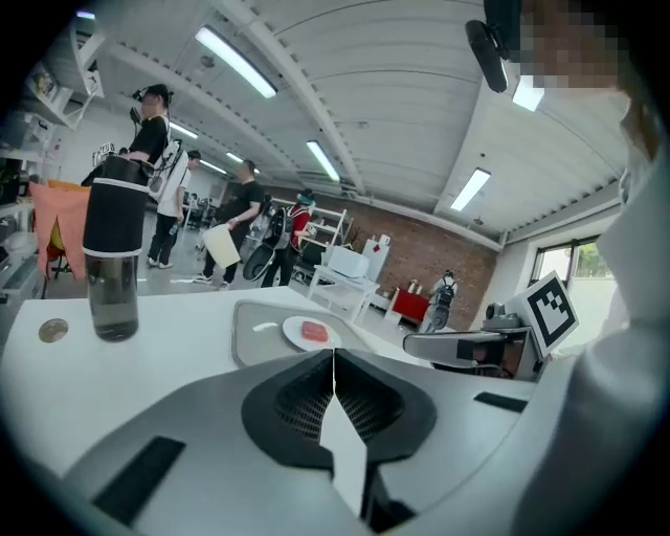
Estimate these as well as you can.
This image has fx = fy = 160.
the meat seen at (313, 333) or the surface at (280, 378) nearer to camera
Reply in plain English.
Comparing the meat seen at (313, 333) and the surface at (280, 378), the smaller distance from the camera belongs to the surface at (280, 378).

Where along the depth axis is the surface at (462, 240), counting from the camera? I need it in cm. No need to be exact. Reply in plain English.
The estimated depth of the surface at (462, 240) from the camera is 311 cm.

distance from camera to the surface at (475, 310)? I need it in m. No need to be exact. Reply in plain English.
In camera coordinates, the surface at (475, 310) has a depth of 2.85 m.

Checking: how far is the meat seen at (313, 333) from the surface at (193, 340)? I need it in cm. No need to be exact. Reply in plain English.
The meat seen at (313, 333) and the surface at (193, 340) are 25 cm apart.

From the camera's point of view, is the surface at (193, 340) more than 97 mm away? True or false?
true

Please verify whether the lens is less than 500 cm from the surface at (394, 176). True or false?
true

